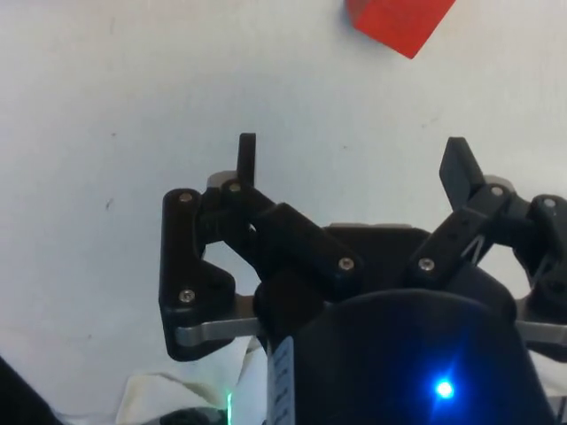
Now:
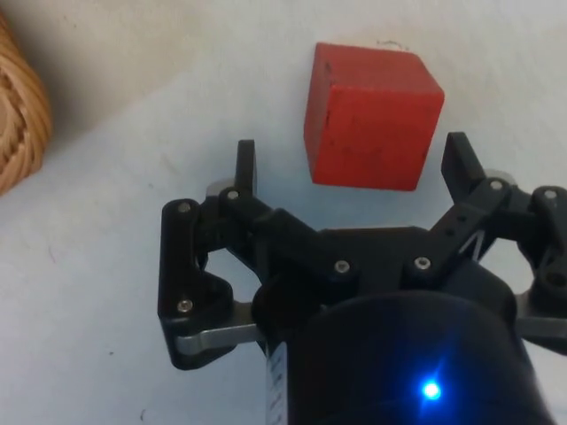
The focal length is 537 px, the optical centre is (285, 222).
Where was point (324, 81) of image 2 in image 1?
out of view
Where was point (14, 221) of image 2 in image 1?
out of view
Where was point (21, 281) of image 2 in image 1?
[75, 39]
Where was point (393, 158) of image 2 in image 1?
[410, 27]
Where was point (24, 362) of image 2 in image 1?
[36, 117]
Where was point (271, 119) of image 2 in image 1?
out of view
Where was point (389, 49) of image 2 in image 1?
out of view
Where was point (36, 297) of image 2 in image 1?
[79, 60]
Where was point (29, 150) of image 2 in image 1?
out of view
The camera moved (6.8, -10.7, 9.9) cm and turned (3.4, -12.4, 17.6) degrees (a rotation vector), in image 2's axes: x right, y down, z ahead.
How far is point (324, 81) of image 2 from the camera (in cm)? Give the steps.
Match in image 1: out of view, so can't triangulate
Depth by eye ≈ 22.9 cm
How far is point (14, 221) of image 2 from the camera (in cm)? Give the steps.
Match in image 1: out of view, so can't triangulate
Depth by eye ≈ 30.9 cm
